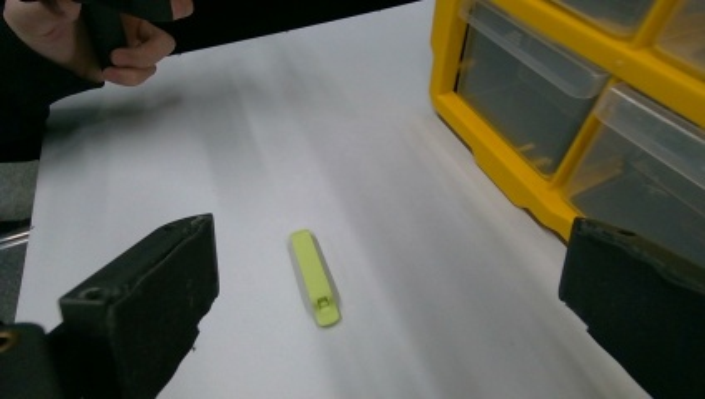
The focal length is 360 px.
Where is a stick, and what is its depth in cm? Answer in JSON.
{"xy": [316, 276], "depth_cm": 21.6}
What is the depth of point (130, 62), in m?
0.29
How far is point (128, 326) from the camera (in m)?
0.06
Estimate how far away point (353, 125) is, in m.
0.32
